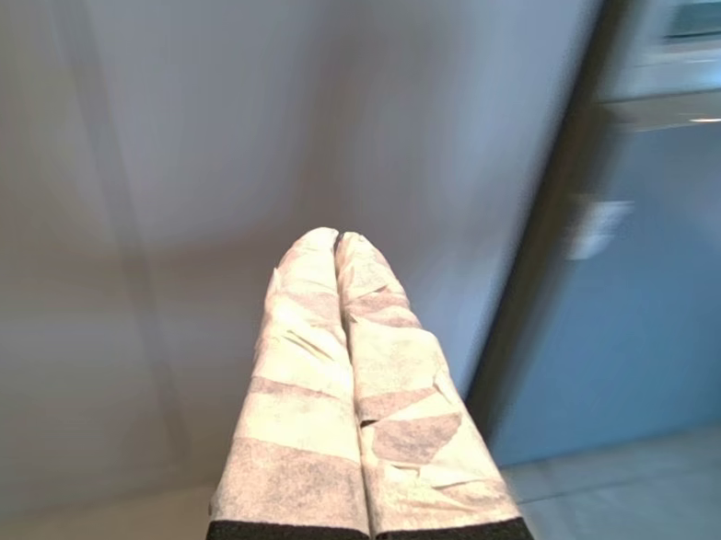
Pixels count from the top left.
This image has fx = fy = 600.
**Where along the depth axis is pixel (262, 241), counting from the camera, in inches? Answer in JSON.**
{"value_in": 30.5}

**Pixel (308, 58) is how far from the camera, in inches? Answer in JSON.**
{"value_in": 24.5}

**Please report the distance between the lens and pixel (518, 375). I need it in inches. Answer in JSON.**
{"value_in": 40.4}

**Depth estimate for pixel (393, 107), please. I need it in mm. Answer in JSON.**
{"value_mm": 694}

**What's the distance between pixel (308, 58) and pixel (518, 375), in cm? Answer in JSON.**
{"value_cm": 63.6}

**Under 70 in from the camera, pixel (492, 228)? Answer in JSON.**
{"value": true}

